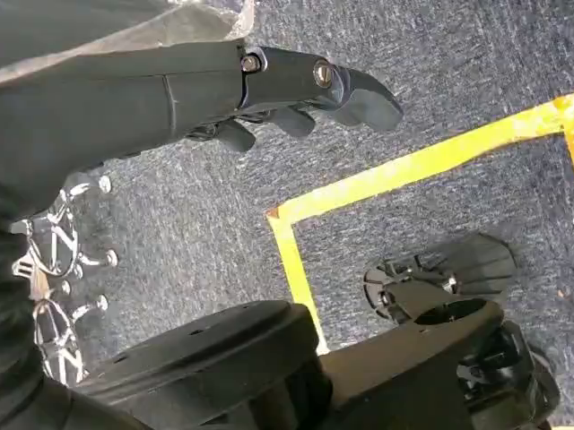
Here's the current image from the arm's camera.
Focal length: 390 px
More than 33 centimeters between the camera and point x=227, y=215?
yes
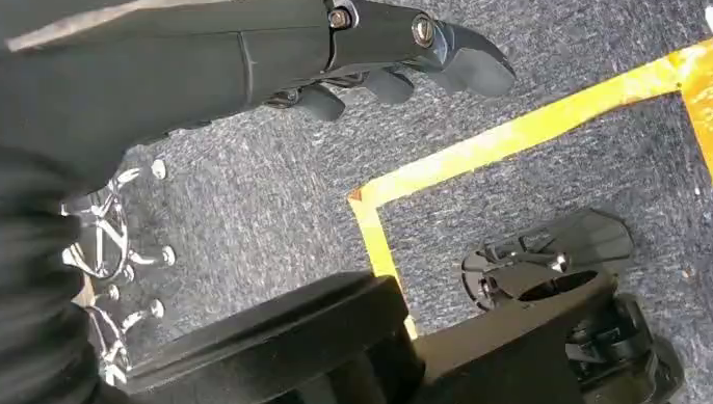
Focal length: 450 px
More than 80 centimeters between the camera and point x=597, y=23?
no
